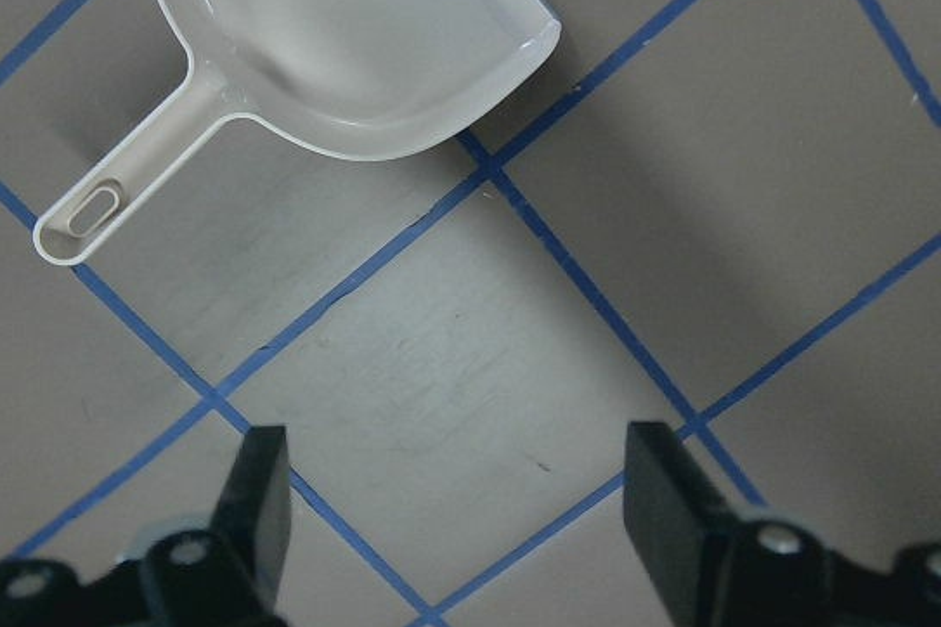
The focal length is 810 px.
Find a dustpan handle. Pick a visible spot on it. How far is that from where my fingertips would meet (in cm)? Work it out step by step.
Where the fingertips would meet: at (458, 449), depth ≈ 15.9 cm
Dustpan handle: at (181, 125), depth ≈ 42.7 cm
Ahead = object depth − fingertip depth = 42.7 − 15.9 = 26.8 cm
Right of the fingertips ≈ -12.7 cm
Down from the fingertips ≈ -10.6 cm
Distance = √(ahead² + right² + down²) = √(26.8² + (-12.7)² + (-10.6)²) = 31.5 cm
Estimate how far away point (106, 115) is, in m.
0.492
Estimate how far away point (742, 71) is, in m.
0.504
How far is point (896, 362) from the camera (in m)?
0.566
